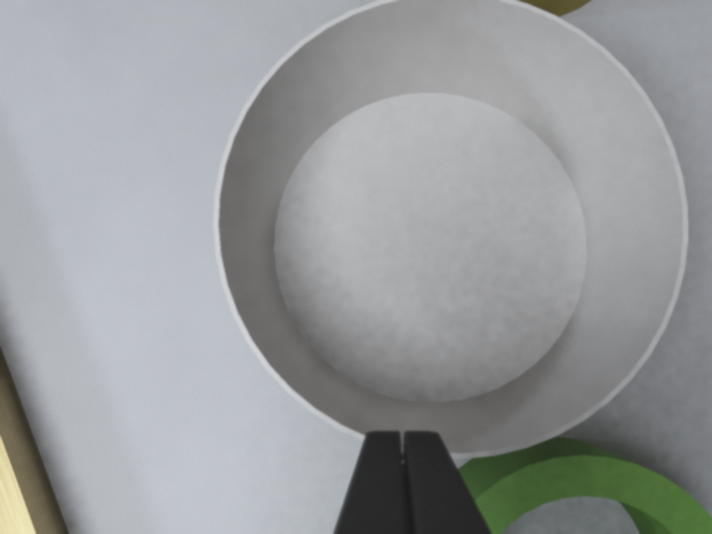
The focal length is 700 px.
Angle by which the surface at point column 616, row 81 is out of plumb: 4 degrees
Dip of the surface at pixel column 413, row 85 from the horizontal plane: 77 degrees
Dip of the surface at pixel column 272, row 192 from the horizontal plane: 78 degrees
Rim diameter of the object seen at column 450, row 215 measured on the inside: 14.2cm
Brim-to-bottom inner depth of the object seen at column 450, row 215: 6.0cm
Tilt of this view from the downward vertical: 6 degrees
